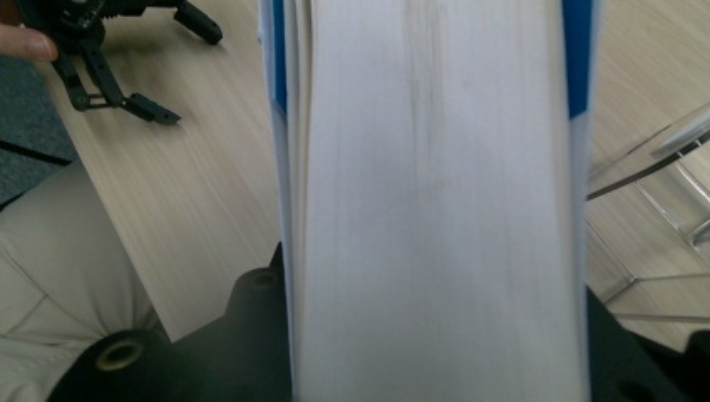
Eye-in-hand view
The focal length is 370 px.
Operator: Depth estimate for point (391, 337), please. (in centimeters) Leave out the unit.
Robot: 6.1
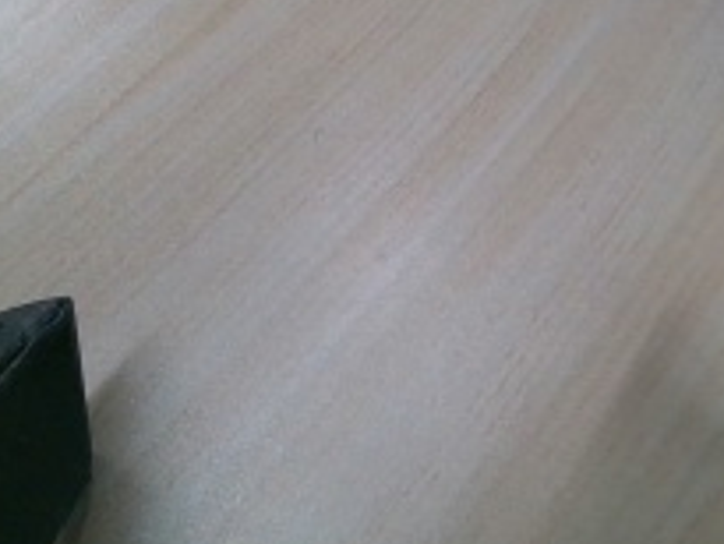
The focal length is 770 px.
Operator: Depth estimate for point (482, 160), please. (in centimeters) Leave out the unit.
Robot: 12.7
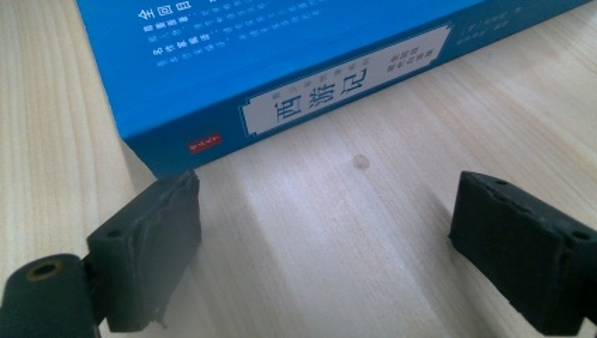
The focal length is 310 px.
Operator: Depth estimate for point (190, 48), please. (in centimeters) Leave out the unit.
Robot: 9.7
